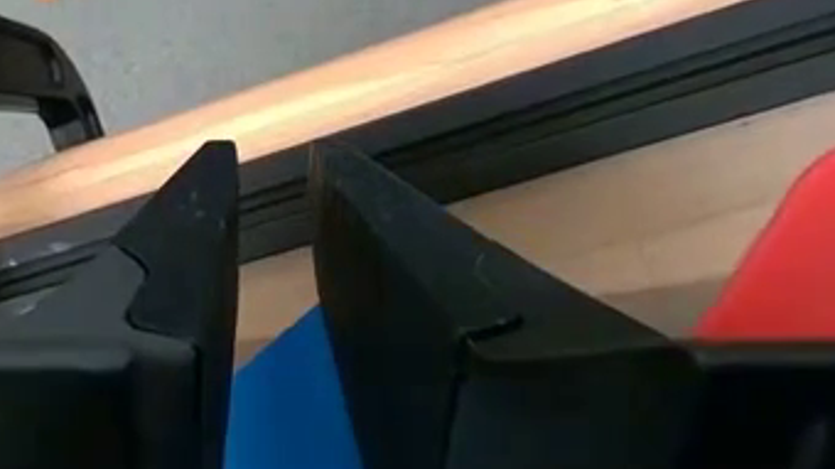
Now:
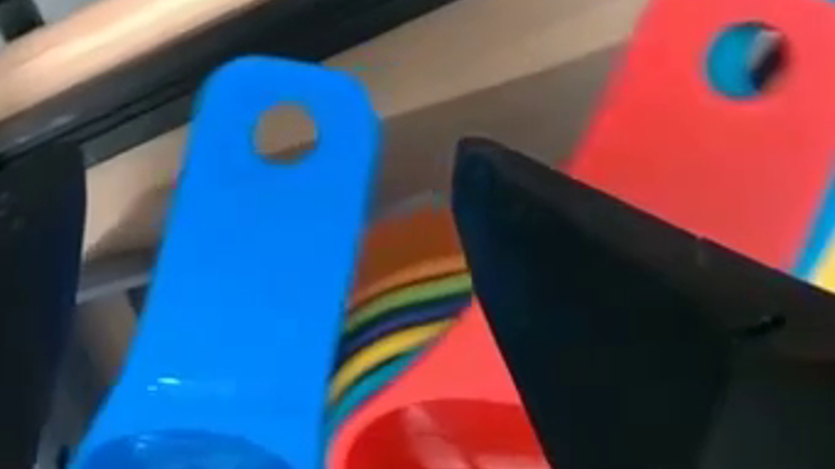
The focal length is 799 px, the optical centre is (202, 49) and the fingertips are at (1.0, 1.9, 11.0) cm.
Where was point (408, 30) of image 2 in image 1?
[480, 205]
